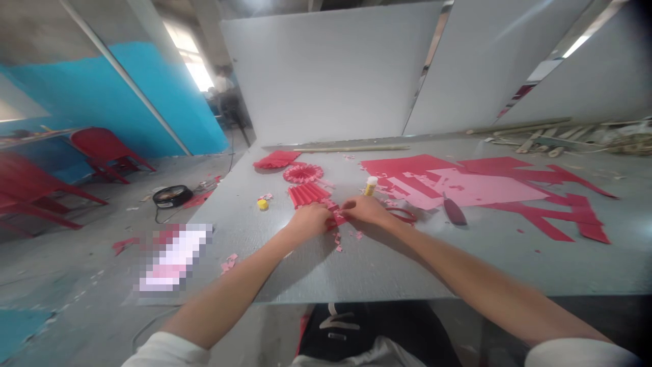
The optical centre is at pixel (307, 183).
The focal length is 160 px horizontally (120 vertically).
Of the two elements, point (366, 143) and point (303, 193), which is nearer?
point (303, 193)

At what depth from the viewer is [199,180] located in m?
2.309

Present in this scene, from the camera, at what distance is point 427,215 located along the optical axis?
0.404 metres

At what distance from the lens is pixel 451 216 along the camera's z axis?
0.386m

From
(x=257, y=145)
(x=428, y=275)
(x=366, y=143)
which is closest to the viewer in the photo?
(x=428, y=275)

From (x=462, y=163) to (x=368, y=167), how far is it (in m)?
0.360

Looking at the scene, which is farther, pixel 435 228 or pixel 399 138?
pixel 399 138

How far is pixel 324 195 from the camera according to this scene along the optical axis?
1.606 ft

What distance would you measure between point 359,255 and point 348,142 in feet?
2.543

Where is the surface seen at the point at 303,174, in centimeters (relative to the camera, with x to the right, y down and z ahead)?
(-1.6, -4.5, 60.5)

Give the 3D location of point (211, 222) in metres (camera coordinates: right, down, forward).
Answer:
(-0.266, 0.142, 0.449)

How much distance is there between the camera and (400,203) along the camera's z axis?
44.6 centimetres

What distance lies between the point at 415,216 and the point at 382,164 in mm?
333

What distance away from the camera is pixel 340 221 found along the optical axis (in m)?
0.406

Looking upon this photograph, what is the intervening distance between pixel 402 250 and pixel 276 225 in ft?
0.943

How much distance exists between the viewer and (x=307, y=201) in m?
0.474

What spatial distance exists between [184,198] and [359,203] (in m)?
2.125

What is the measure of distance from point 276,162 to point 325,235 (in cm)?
47.7

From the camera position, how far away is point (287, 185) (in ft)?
1.851

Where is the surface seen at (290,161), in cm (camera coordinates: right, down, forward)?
(-7.7, -12.9, 71.3)

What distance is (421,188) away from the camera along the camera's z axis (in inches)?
19.66

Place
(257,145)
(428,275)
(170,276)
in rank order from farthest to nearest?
(257,145) > (170,276) > (428,275)
